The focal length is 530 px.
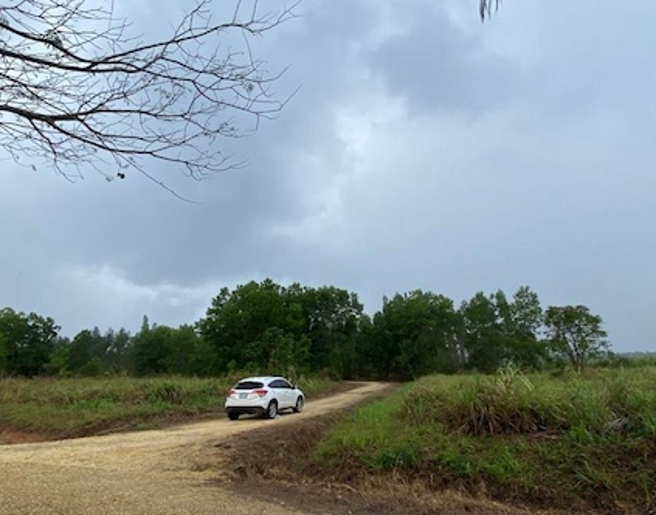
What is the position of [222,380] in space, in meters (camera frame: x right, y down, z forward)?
(-5.87, 6.97, 29.95)

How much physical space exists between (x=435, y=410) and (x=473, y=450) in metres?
2.11

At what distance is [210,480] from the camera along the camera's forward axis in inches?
316

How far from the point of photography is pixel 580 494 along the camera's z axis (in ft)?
20.6

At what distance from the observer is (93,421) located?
16.9 metres

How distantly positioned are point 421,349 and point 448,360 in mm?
4454

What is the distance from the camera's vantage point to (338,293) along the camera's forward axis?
77190mm

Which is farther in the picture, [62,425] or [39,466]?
[62,425]

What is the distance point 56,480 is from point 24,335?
3044 inches

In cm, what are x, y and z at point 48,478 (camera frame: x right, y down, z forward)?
(-408, 326, 794)

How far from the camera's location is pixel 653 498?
5.93 metres

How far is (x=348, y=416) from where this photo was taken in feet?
54.3

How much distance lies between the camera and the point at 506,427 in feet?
27.7

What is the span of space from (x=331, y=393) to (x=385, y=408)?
2151 centimetres

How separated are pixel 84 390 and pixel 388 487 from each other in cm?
2056

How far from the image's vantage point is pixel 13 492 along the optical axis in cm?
699

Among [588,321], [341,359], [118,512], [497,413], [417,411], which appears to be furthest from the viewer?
[341,359]

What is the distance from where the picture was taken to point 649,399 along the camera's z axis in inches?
314

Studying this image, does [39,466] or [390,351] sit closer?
[39,466]

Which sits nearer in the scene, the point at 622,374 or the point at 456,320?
the point at 622,374

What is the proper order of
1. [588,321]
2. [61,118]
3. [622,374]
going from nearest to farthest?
[61,118]
[622,374]
[588,321]

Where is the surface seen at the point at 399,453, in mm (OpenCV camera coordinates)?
(1106, 3016, 7999)

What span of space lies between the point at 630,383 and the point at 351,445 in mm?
5369
